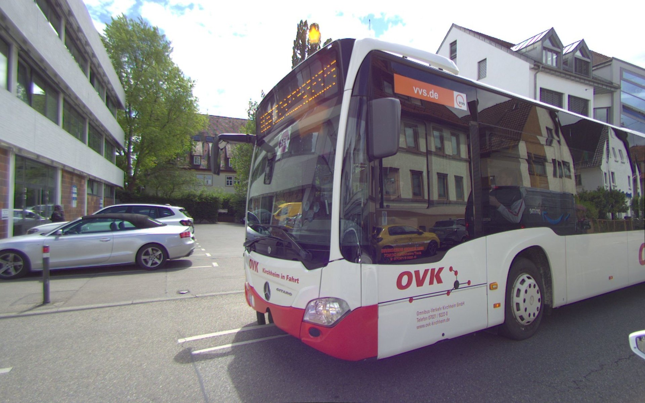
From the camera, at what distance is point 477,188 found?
3720 millimetres

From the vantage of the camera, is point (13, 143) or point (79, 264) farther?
point (13, 143)

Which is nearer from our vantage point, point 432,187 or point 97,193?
point 432,187

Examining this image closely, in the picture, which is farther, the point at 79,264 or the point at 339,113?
the point at 79,264

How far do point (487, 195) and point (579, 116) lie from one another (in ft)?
8.51

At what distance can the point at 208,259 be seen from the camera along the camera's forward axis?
31.5ft

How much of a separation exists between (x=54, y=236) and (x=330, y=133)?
743cm

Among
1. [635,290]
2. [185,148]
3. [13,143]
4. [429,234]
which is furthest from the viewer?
[185,148]

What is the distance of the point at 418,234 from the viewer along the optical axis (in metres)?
3.36

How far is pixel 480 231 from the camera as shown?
3488 mm

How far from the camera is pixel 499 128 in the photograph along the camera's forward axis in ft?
12.0

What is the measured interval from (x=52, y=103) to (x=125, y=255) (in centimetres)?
1340

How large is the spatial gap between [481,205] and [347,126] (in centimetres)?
175

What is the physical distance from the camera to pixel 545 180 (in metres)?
7.40

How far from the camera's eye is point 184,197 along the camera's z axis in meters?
37.6

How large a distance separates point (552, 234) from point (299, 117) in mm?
3650

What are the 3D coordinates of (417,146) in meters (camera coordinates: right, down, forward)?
(0.80, -0.48, 2.88)

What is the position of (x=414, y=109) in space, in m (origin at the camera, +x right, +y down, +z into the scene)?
(0.78, -0.79, 2.87)

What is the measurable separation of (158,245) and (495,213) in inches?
303

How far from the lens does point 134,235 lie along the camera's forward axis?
808 cm

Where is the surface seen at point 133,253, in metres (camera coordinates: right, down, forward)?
(-4.75, 1.19, 8.22)

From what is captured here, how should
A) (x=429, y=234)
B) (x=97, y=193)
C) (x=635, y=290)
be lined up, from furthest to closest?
(x=97, y=193) → (x=635, y=290) → (x=429, y=234)

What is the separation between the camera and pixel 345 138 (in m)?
3.71
